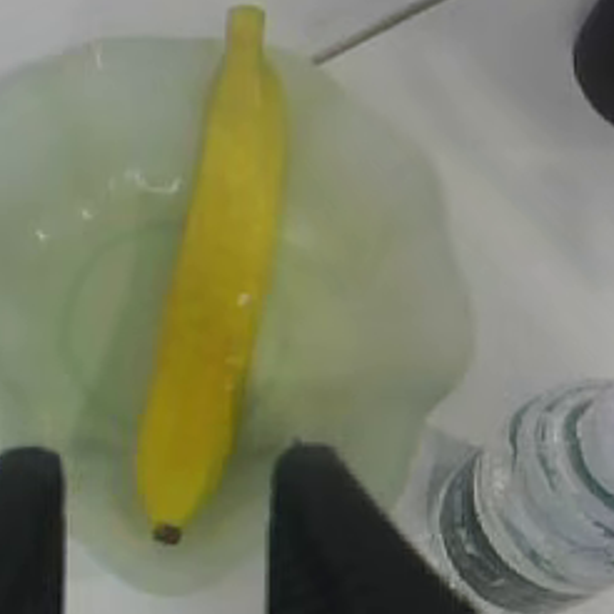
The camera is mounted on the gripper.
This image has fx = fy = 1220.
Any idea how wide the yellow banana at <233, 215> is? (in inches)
1.5 in.

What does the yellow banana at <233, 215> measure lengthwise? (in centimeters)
18.5 cm.

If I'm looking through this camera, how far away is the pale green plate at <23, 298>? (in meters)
0.506 m.

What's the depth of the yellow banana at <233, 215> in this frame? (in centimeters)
48.4 cm.

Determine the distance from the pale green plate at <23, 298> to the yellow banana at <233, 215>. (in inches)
3.7 in.

